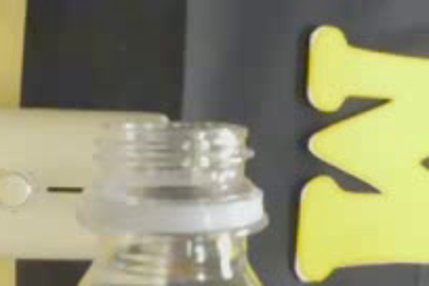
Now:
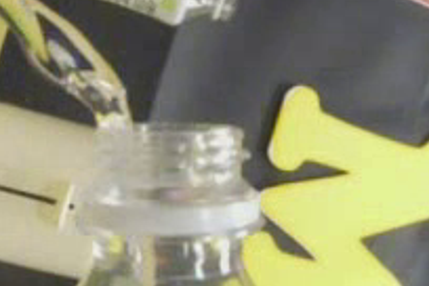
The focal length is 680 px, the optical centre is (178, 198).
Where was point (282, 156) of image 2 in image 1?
[323, 98]
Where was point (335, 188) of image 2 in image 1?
[382, 118]
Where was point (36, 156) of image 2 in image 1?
[85, 147]
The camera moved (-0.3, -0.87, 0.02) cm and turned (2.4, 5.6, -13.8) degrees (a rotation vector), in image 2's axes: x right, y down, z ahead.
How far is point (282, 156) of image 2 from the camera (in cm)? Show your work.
In image 1: (323, 98)
Lens distortion: too large to triangulate
Depth ≈ 85.1 cm
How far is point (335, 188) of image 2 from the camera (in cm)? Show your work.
In image 1: (382, 118)
Lens distortion: too large to triangulate
Depth ≈ 87.4 cm
